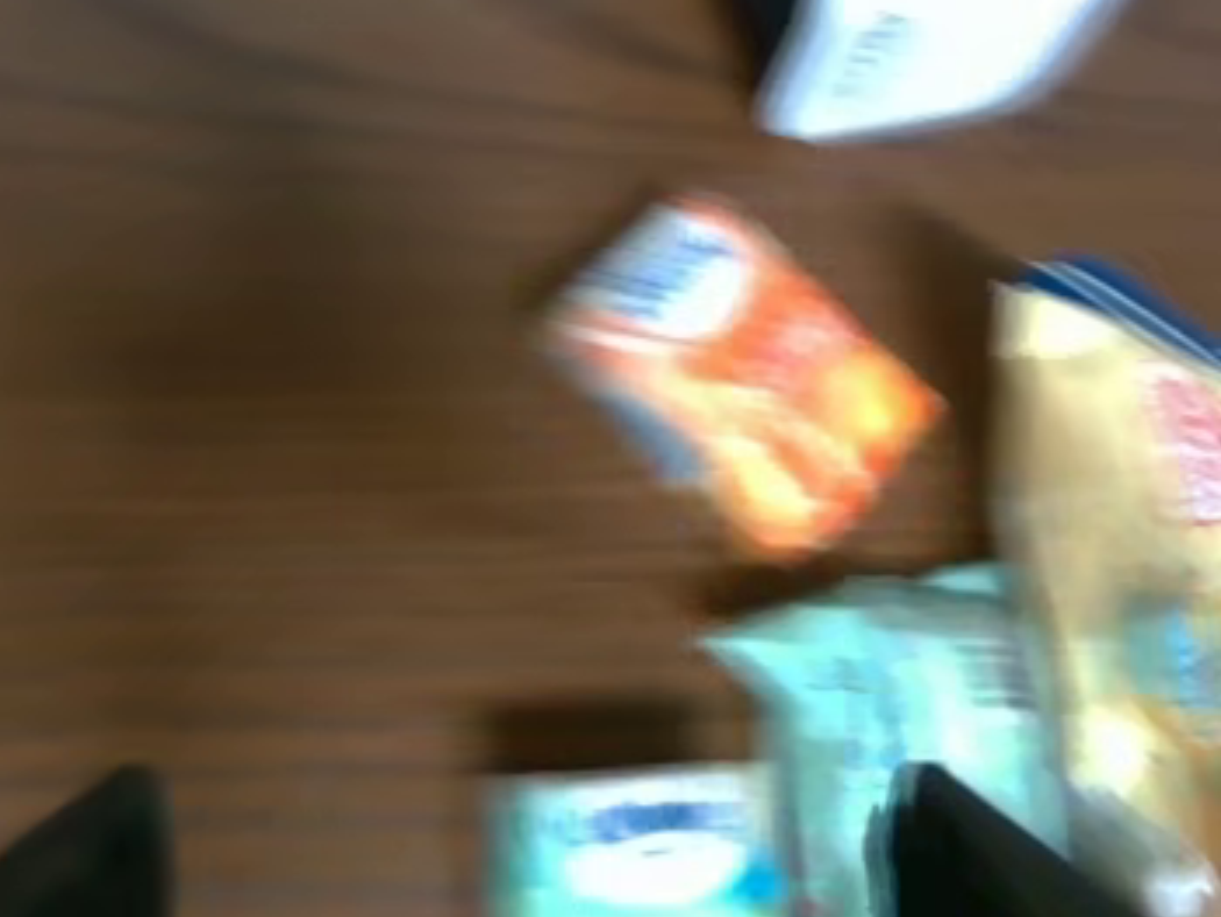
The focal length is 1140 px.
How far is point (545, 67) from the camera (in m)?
0.292
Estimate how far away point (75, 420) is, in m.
0.237
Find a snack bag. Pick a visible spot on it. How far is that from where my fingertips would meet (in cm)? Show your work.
Where the fingertips would meet: pixel (507, 831), depth ~ 9.5 cm
Snack bag: pixel (776, 413), depth ~ 24.0 cm
Ahead = object depth - fingertip depth = 24.0 - 9.5 = 14.5 cm
Right of the fingertips ~ 5.5 cm
Down from the fingertips ~ -3.8 cm
Total distance = sqrt(ahead**2 + right**2 + down**2) = sqrt(14.5**2 + 5.5**2 + (-3.8)**2) = 16.0 cm
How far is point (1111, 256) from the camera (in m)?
0.321
